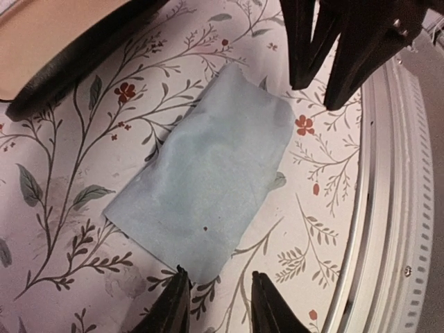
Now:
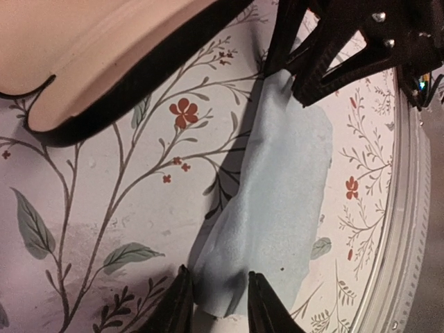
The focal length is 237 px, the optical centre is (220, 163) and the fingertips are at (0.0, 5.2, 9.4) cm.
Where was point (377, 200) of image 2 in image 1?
[344, 135]
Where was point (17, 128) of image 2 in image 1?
[18, 127]
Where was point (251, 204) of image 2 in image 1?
[175, 147]
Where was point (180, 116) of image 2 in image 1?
[122, 95]
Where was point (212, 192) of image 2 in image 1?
[149, 141]
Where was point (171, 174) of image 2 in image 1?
[117, 134]
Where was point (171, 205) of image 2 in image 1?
[118, 154]
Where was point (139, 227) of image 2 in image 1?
[96, 173]
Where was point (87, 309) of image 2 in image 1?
[63, 240]
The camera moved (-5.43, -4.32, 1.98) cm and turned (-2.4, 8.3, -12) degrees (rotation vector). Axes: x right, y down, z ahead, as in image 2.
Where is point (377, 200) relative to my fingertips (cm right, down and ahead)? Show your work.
Same point in image 1: (344, 135)
Lens distortion: too large to triangulate
Depth ≈ 17.1 cm
Right of the camera ≈ 13.5 cm
Down from the camera ≈ 3.2 cm
From the fingertips = (right, down, depth) − fingertips = (13.5, 3.2, 17.1) − (0.0, 5.2, 9.4) = (13.5, -2.0, 7.7) cm
Between the fingers? no
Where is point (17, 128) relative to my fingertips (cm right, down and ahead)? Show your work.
Same point in image 1: (18, 127)
Lens distortion: too large to triangulate
Depth ≈ 7.8 cm
Right of the camera ≈ -9.0 cm
Down from the camera ≈ -1.5 cm
From the fingertips = (right, down, depth) − fingertips = (-9.0, -1.5, 7.8) − (0.0, 5.2, 9.4) = (-9.0, -6.7, -1.6) cm
Between the fingers? no
